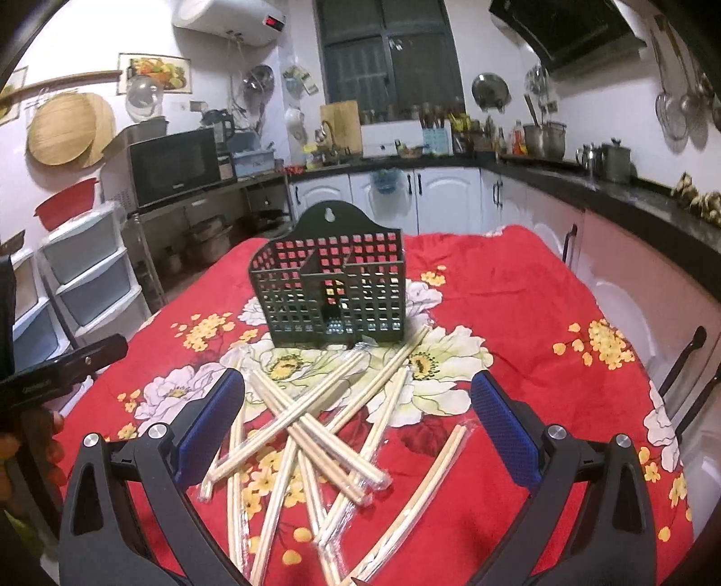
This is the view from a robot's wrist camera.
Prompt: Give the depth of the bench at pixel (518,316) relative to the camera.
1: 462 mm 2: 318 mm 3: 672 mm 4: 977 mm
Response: 2

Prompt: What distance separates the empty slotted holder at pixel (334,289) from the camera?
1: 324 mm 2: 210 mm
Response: 1

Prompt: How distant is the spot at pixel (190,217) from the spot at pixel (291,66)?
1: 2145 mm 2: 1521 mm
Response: 2

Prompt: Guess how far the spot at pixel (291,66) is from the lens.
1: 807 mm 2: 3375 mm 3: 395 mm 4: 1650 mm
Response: 4

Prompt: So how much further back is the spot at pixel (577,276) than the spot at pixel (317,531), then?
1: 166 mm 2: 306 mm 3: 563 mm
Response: 2

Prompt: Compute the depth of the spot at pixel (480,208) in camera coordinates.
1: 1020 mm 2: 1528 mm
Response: 2

